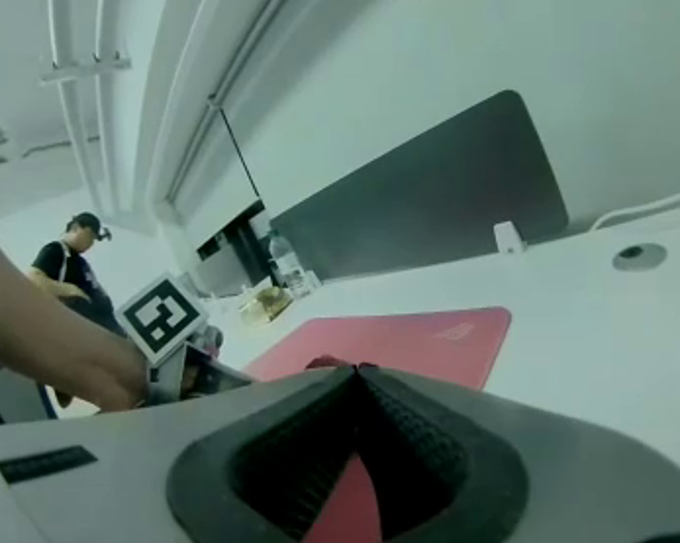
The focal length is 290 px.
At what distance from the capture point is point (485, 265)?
0.477 metres

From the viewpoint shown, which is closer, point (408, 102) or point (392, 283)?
point (392, 283)

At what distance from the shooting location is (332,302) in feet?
2.326

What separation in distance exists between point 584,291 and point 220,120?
1752 mm

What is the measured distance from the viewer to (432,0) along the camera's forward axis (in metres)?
0.527

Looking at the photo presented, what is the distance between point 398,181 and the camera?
0.549 m

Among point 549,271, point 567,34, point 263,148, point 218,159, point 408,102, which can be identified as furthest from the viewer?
point 218,159

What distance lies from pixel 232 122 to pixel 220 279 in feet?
2.795

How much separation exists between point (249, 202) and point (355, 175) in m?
1.166

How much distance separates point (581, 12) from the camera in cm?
34.3

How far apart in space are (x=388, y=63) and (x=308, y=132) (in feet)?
1.432

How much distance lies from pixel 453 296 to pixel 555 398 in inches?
9.94

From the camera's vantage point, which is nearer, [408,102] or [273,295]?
[408,102]

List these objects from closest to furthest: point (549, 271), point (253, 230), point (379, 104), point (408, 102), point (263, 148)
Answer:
1. point (549, 271)
2. point (408, 102)
3. point (379, 104)
4. point (263, 148)
5. point (253, 230)

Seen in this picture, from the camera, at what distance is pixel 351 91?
2.710 feet

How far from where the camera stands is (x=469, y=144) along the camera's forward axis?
16.56 inches

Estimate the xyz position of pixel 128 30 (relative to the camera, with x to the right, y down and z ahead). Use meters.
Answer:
(-1.109, -1.150, 1.021)

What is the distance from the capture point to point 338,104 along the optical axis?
0.891 m

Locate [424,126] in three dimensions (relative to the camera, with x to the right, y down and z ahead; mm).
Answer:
(231, -392, 725)

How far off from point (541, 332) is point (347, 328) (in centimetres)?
32.6

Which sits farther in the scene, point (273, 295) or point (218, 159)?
point (218, 159)

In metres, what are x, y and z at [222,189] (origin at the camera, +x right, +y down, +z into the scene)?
(-0.770, -0.514, 1.813)

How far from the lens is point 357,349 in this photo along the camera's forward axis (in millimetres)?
443
